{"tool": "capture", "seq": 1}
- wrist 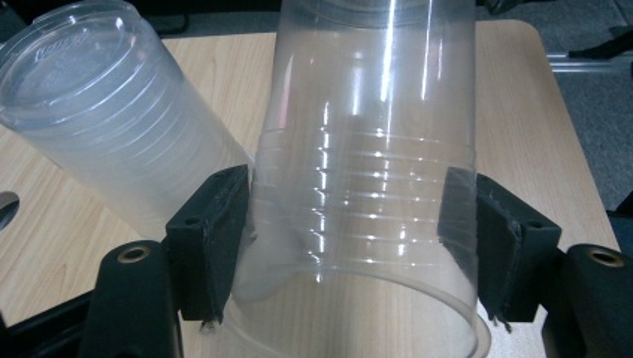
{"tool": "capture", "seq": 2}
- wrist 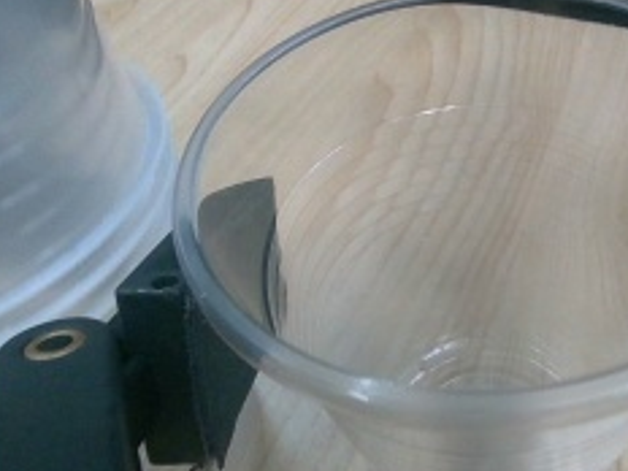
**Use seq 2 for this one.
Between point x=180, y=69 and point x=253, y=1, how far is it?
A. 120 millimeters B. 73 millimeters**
B

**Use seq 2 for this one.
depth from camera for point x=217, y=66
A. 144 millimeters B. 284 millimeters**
B

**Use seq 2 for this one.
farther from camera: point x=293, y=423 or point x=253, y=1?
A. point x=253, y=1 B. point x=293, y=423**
A

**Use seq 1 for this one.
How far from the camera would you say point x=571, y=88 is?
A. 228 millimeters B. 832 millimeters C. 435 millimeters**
B

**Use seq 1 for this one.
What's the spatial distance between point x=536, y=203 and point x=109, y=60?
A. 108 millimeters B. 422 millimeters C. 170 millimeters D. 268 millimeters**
D

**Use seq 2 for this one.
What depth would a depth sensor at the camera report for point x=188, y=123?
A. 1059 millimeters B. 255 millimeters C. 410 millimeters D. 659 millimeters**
B

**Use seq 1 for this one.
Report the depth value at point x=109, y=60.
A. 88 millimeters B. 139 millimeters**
A

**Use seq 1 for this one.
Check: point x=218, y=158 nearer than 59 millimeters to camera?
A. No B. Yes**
A

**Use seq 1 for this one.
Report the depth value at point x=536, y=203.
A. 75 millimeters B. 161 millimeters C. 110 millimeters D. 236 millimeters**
D

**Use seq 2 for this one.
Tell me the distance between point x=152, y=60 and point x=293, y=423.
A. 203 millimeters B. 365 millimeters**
A

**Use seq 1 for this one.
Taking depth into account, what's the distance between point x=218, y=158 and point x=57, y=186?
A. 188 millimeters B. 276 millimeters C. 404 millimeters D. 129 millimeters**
B

